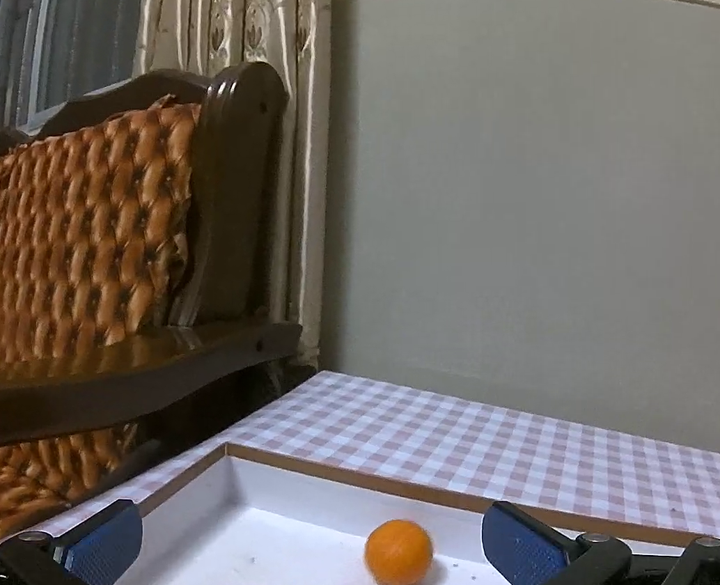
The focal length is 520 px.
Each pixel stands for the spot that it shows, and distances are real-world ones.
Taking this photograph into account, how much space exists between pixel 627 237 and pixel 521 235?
0.418 ft

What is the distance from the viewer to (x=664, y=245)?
523 millimetres

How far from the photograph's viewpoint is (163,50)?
2.283 ft

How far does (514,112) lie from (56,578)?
63.4cm

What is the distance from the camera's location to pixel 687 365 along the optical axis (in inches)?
20.26

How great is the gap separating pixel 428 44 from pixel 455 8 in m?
0.064

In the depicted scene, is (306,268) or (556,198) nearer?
(556,198)

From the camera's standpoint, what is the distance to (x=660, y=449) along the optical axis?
48.0 centimetres

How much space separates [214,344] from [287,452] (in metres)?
0.141

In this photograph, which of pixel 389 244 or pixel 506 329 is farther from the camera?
pixel 389 244

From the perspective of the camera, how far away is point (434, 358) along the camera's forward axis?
656 mm

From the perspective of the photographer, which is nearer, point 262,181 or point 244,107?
point 244,107

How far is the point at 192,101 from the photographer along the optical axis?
24.46 inches

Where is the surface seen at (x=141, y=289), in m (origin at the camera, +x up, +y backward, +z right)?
(0.009, -0.555, -0.247)

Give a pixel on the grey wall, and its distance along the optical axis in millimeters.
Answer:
(593, 212), 557 millimeters

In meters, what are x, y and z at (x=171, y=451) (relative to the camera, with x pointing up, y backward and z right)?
(-0.169, -0.517, -0.203)

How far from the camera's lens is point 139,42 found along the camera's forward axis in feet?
2.343

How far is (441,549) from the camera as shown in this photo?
286mm
